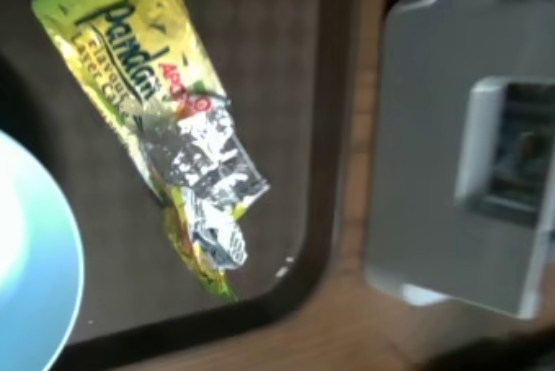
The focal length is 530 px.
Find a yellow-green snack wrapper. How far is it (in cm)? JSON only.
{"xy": [108, 10], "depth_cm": 20.4}
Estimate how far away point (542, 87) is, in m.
0.23
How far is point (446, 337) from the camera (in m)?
0.40
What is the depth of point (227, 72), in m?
0.24
